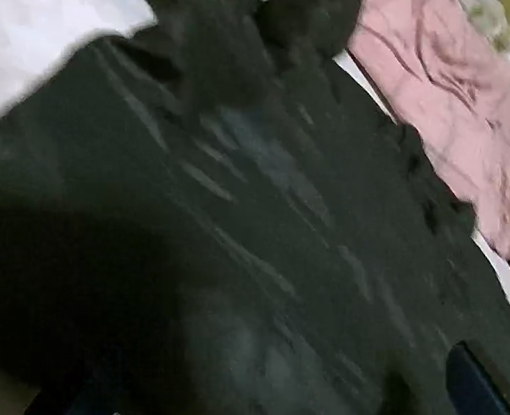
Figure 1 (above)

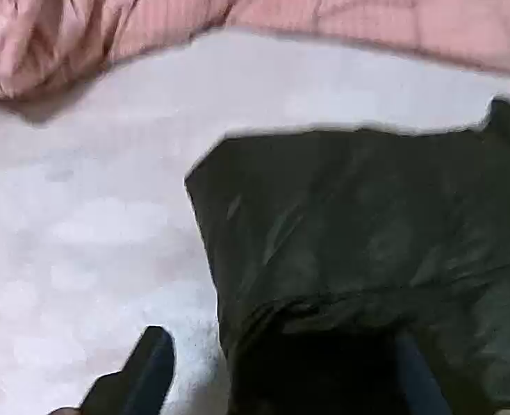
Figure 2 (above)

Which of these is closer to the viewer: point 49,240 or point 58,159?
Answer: The nearer one is point 49,240.
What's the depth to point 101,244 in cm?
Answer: Depth: 24.4 cm.
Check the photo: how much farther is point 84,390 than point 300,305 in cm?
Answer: 3.1 cm farther.
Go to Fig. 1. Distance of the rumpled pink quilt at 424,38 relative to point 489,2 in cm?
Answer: I get 56.3 cm.
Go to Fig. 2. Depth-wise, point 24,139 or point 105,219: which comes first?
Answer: I'd say point 105,219.
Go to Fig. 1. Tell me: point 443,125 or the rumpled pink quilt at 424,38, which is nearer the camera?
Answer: Point 443,125 is the nearer one.
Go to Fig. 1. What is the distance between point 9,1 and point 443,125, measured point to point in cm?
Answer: Somewhere around 57.2 cm.
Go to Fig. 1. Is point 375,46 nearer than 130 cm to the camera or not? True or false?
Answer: true
